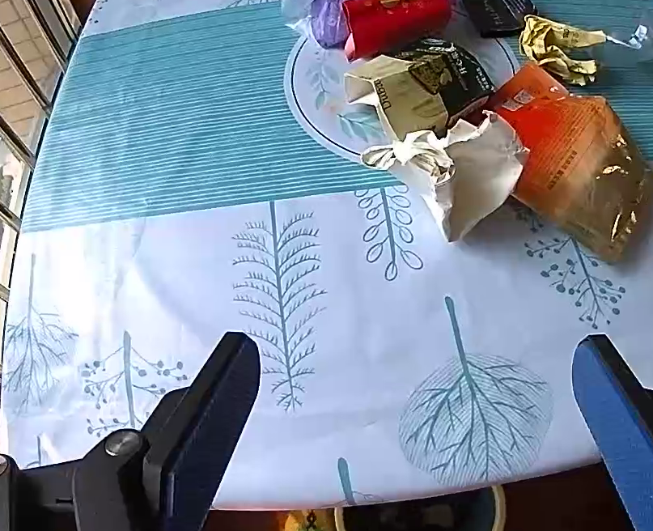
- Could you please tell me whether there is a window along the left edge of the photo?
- Yes, part of a window with dark bars is visible on the left.
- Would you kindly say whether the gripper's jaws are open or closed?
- The gripper's jaws are wide open.
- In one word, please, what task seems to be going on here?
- Tidying
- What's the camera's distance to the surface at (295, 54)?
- 42.1 centimeters.
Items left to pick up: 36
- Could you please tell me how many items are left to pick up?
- 36 items
